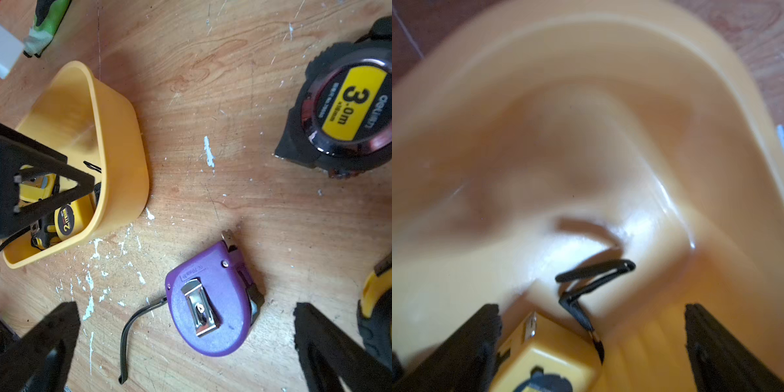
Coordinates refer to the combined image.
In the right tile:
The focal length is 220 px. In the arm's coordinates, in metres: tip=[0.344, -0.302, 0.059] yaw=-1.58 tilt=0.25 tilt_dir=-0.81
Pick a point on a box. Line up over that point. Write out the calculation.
Box: pixel (638, 224)
Spot straight below the gripper: (575, 261)
Gap right in the picture ≈ 0.038 m
Gap up in the picture ≈ 0.020 m
Picture right, in the arm's axes = (cos(yaw), sin(yaw)) = (cos(-1.58), sin(-1.58)) = (-0.009, -1.000)
Picture up, in the arm's axes = (-sin(yaw), cos(yaw)) = (1.000, -0.009)
Move = gap right × picture right + gap up × picture up = 0.038 × (-0.009, -1.000) + 0.020 × (1.000, -0.009) = (0.020, -0.038) m
Goal = tip + move = (0.344, -0.302) + (0.020, -0.038) = (0.364, -0.340) m
Distance to move = √(0.020² + (-0.038)²) = 0.043 m
Lined up to begin with (within 0.02 m)? 0.043 ≥ 0.02, so no
